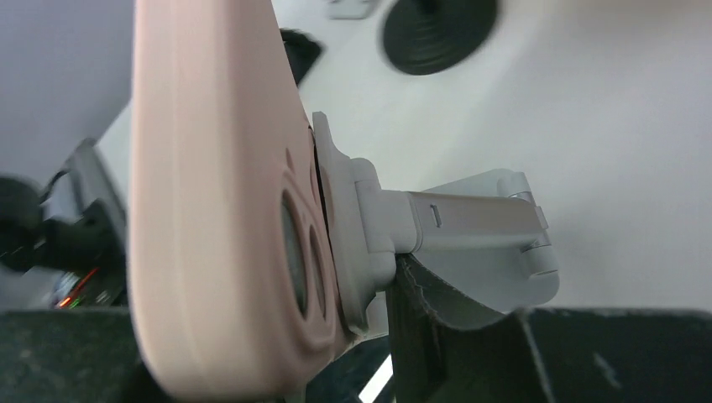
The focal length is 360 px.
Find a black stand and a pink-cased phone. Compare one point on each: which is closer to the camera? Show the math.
Black stand: pixel (436, 29), depth ~ 31.6 cm
Pink-cased phone: pixel (199, 235), depth ~ 4.3 cm
Comparison: 4.3 < 31.6
Answer: pink-cased phone
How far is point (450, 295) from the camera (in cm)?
8.6
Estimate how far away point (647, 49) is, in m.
0.238
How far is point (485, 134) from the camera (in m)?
0.271
